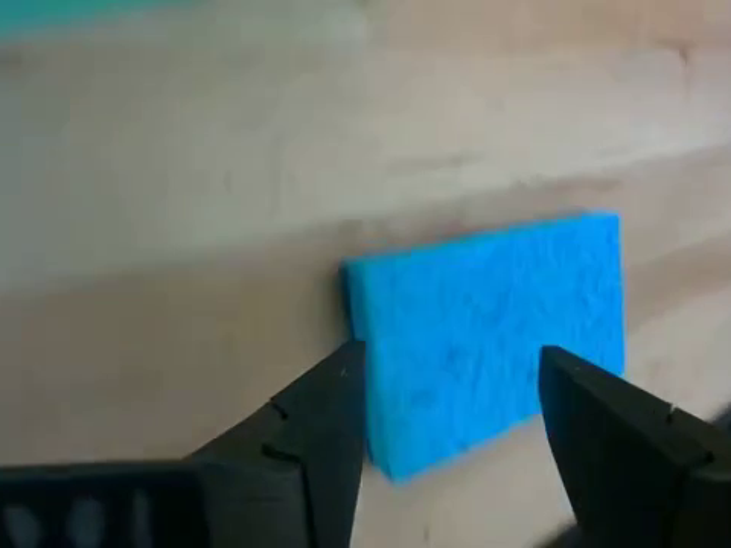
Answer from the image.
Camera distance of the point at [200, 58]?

Approximately 131 mm.

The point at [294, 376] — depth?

Roughly 153 mm.

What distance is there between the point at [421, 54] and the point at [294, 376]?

Close to 110 mm.

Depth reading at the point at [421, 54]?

It's about 158 mm away.

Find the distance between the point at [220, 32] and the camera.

About 132 mm from the camera.

